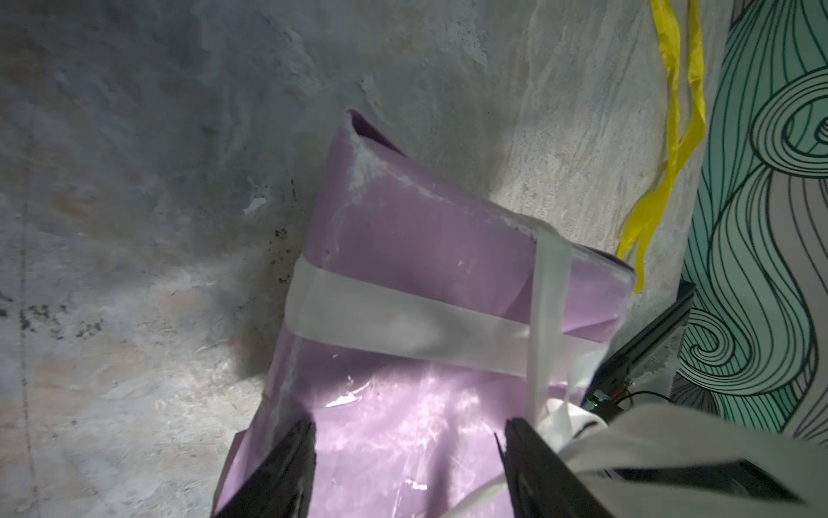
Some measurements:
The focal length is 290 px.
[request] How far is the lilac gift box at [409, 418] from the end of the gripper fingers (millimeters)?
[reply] 17
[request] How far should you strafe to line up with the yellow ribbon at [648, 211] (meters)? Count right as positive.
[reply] 0.274
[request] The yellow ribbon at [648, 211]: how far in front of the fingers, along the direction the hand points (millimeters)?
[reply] 259
